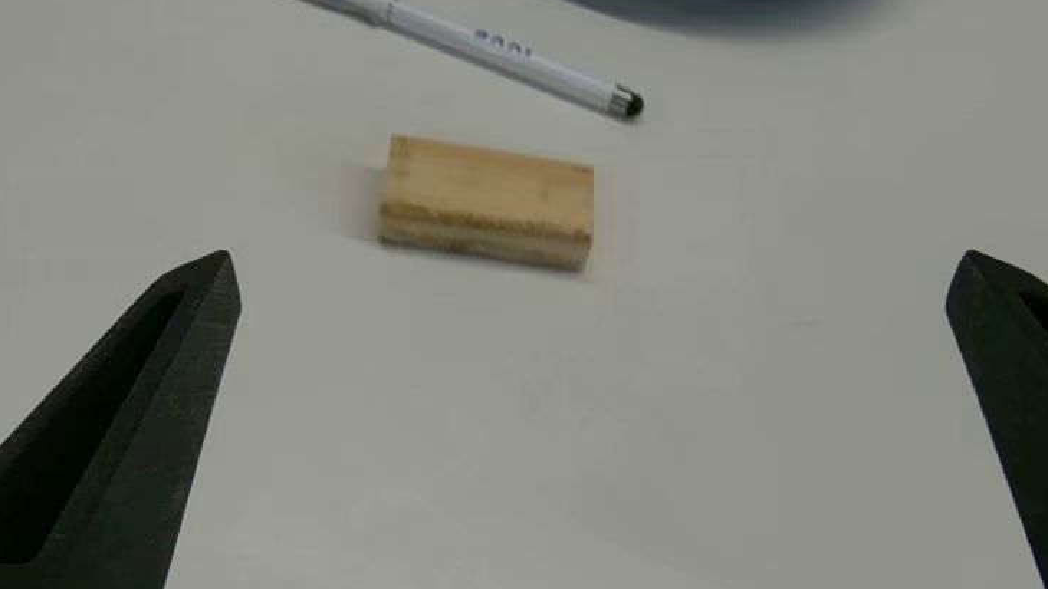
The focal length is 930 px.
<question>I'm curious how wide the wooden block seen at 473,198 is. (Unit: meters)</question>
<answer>0.029m.</answer>
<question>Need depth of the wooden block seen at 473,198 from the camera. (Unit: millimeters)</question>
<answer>252mm.</answer>
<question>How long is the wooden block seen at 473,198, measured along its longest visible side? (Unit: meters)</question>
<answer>0.057m.</answer>
